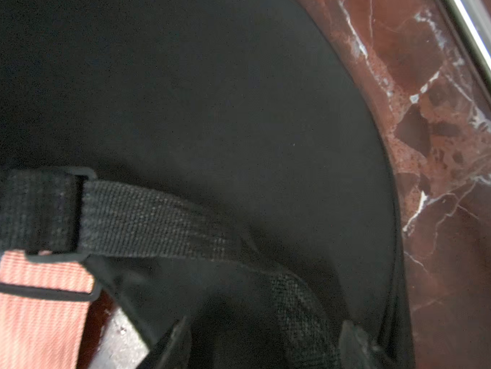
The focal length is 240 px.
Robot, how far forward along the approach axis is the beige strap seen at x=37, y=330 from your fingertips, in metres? About 0.016 meters
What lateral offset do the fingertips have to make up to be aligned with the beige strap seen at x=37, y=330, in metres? 0.114 meters to the left
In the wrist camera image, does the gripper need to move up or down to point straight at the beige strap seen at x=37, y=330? Down
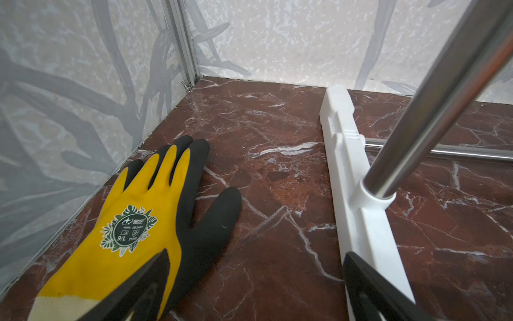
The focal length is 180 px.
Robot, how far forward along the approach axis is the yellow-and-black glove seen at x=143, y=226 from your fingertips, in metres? About 0.053 meters
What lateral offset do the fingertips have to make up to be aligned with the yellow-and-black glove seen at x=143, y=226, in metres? 0.097 meters to the left
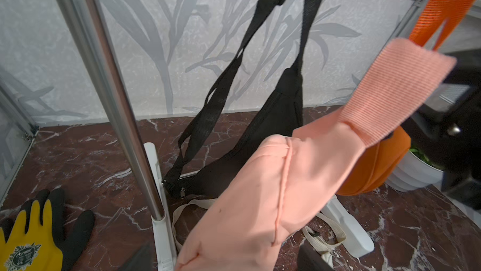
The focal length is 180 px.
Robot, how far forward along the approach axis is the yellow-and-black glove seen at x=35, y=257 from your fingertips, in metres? About 0.124 meters
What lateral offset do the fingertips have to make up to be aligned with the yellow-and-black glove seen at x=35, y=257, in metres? 0.306 meters to the left
